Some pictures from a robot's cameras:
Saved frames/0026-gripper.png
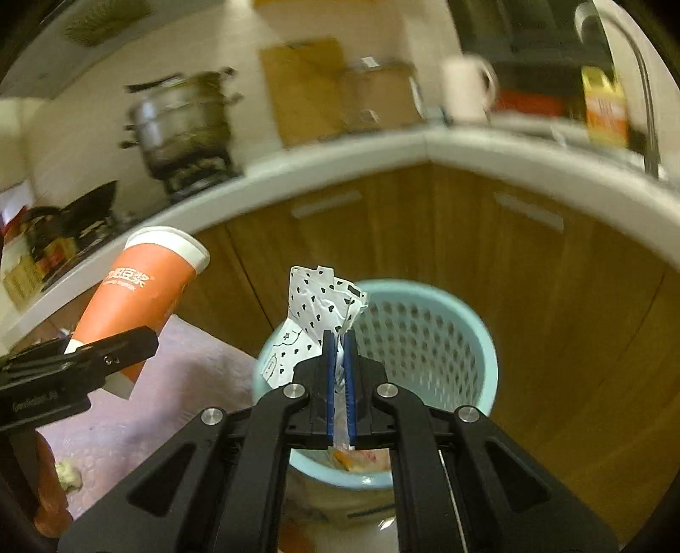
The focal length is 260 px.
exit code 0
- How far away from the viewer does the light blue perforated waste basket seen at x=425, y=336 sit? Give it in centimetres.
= 36.0
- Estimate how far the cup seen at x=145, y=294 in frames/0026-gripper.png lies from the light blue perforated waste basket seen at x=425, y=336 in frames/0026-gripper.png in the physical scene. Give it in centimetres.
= 34.6
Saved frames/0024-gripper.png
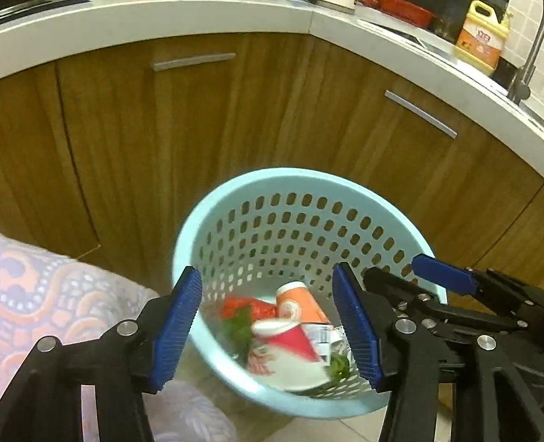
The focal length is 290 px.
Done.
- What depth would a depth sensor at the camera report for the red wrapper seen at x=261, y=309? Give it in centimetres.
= 42.3
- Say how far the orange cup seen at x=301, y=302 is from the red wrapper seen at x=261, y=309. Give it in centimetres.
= 6.1
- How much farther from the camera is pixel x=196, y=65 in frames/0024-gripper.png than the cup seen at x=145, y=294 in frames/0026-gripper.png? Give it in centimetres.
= 24.1
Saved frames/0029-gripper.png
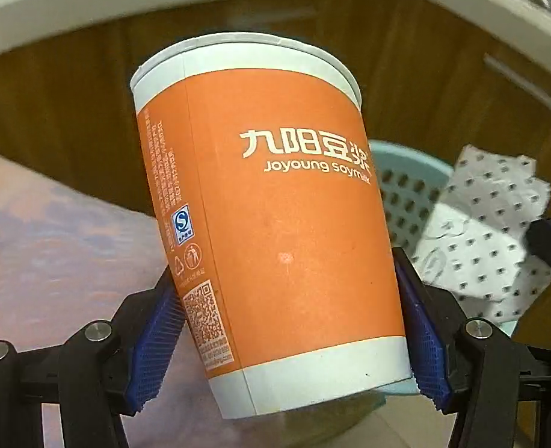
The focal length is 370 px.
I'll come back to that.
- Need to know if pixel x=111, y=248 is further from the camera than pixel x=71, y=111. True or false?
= False
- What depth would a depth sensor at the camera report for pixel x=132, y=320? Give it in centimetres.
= 8.6
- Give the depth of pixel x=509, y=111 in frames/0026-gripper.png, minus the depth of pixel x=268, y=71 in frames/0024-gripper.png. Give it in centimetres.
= 18.8
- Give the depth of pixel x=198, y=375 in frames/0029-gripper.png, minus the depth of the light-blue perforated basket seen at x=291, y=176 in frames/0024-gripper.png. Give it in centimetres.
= -14.8
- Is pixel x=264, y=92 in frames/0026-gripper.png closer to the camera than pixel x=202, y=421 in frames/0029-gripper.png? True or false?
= False
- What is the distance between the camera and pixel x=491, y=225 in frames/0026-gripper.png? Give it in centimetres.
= 42.3
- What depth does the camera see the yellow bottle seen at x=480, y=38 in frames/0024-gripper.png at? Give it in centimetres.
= 54.4
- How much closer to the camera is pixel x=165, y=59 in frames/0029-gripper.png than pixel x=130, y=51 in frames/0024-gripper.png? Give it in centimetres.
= 17.8
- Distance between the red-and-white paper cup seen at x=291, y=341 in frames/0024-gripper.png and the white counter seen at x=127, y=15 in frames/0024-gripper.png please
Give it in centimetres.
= 39.9
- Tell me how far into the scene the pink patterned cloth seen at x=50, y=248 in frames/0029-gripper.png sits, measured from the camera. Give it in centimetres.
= 21.0
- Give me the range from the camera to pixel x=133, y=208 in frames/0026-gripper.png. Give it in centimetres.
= 79.0
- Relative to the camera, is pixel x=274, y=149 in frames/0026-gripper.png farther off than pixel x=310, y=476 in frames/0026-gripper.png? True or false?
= True
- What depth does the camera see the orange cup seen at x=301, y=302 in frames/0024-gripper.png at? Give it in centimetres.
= 41.5
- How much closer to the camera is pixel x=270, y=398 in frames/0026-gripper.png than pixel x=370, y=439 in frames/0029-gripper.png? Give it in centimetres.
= 67.9
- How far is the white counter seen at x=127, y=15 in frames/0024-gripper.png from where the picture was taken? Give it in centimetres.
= 23.3
